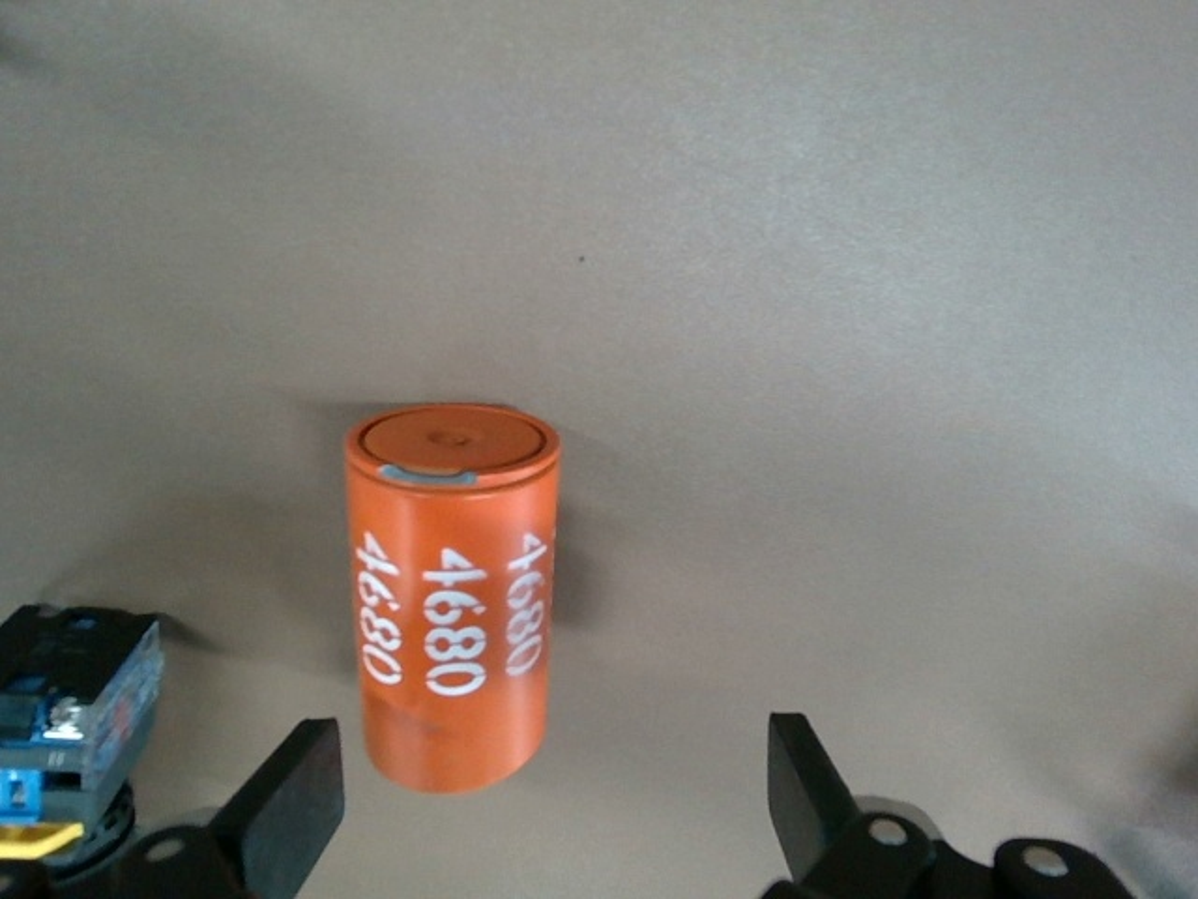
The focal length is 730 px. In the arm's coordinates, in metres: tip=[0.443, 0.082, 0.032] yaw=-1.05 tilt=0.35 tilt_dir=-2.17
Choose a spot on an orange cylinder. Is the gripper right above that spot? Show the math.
Orange cylinder: pixel (452, 482)
Going straight down, the gripper lands at: (552, 686)
Error right in the picture ≈ -0.018 m
Error up in the picture ≈ 0.062 m
Picture right, in the arm's axes = (cos(yaw), sin(yaw)) = (cos(-1.05), sin(-1.05)) = (0.498, -0.867)
Picture up, in the arm's axes = (-sin(yaw), cos(yaw)) = (0.867, 0.498)
Move = error right · picture right + error up · picture up = -0.018 · (0.498, -0.867) + 0.062 · (0.867, 0.498) = (0.045, 0.046) m
New position = tip + move = (0.443, 0.082) + (0.045, 0.046) = (0.488, 0.128) m
Distance to move = √(0.045² + 0.046²) = 0.064 m
Lined up (within 0.02 m)? 0.064 ≥ 0.02, so no
